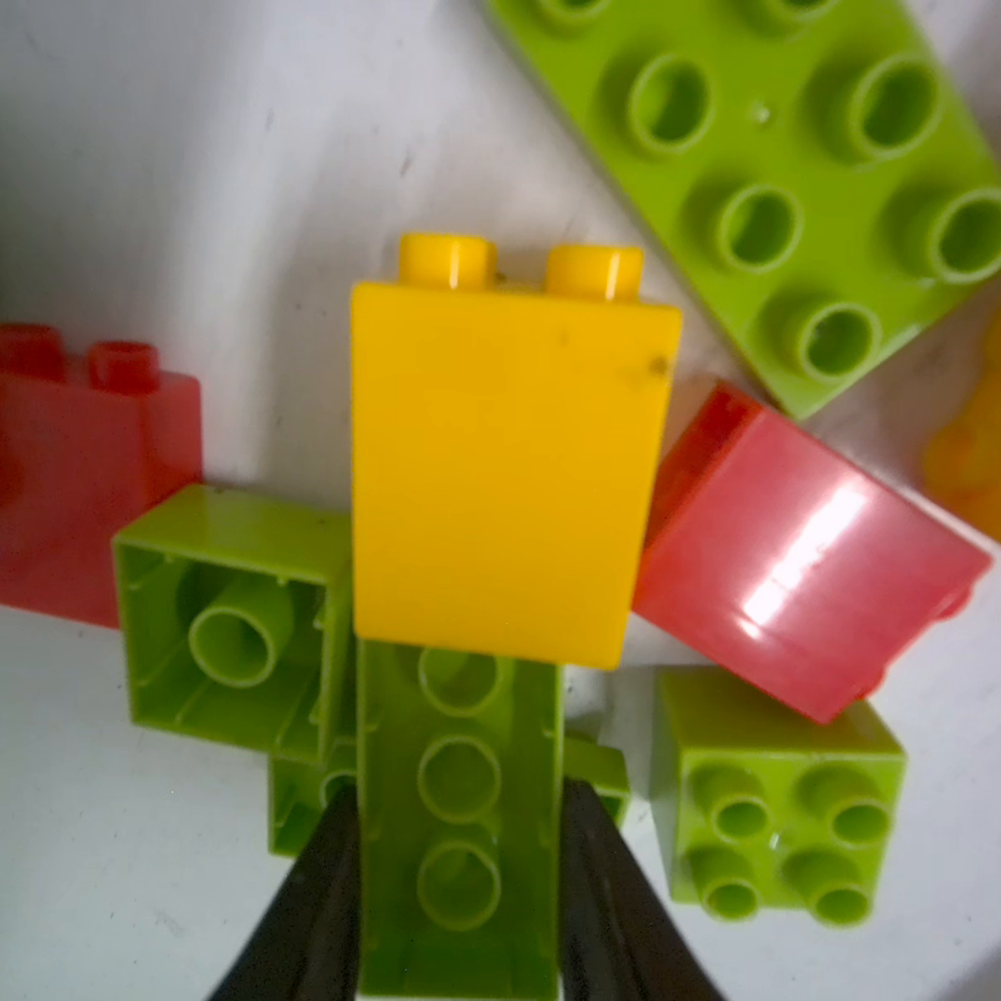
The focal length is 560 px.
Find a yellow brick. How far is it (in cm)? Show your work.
Pixel: (513, 390)
Edge pixels: (353, 428), (656, 462)
Size in pixels = √((656 - 353)² + (462 - 428)²) = 305 px
Actual size ≈ 3.1 cm
Depth = focal length · actual size / size in pixels = 560 · 3.1 / 305 = 5.7 cm
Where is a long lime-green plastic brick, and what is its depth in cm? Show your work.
Pixel: (457, 714)
Edge pixels: (361, 819), (559, 819)
Size in pixels = 559 - 361 = 198 px
Actual size ≈ 3.0 cm
Depth = focal length · actual size / size in pixels = 560 · 3.0 / 198 = 8.5 cm
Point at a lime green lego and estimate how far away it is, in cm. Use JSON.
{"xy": [774, 123], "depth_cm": 6.3}
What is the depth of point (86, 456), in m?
0.083
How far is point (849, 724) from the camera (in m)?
0.085
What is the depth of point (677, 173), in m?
0.065
